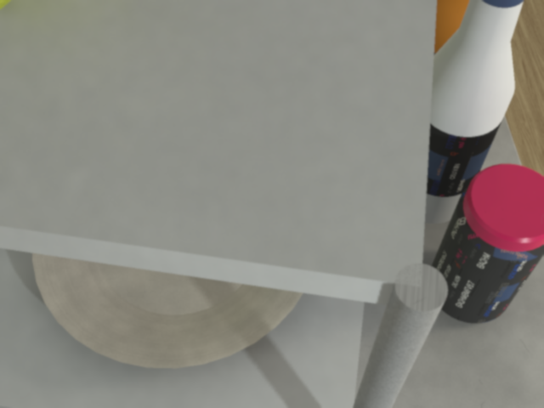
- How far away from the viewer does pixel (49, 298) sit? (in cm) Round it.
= 49
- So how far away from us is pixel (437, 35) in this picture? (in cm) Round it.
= 62
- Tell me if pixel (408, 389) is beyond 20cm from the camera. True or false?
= True.
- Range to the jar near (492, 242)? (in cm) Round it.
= 43
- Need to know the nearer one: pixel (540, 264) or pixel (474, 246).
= pixel (474, 246)
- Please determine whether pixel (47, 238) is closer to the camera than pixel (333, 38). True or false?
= True.
